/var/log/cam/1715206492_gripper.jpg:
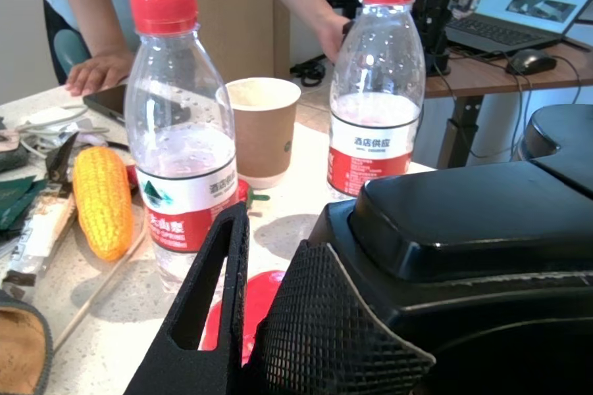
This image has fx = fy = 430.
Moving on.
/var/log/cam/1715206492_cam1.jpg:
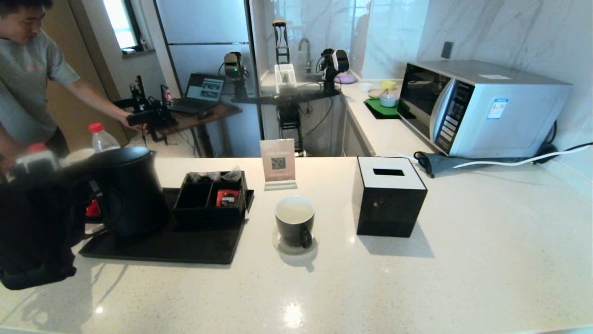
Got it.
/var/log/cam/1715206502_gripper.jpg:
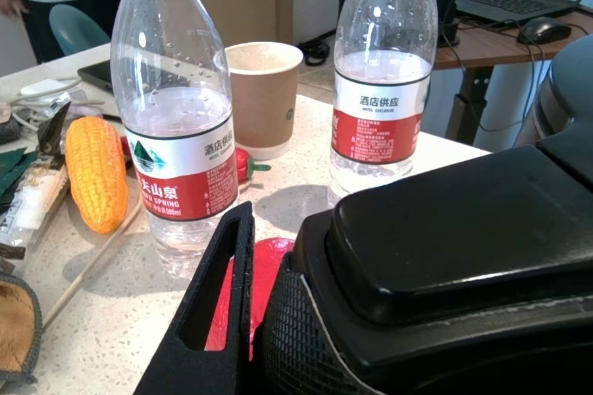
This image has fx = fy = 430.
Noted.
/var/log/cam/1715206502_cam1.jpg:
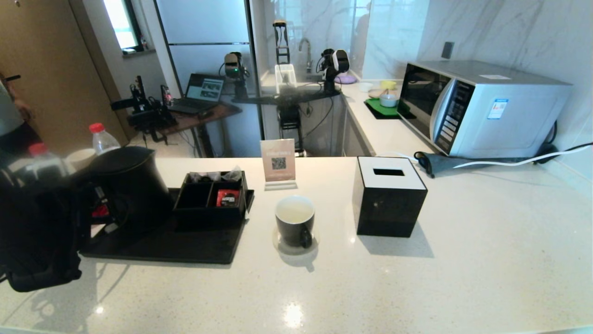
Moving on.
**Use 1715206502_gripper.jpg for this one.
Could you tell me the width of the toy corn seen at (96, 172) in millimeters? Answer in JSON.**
{"value_mm": 45}

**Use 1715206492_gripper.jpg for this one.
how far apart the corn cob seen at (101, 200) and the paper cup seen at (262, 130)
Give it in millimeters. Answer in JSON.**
{"value_mm": 155}

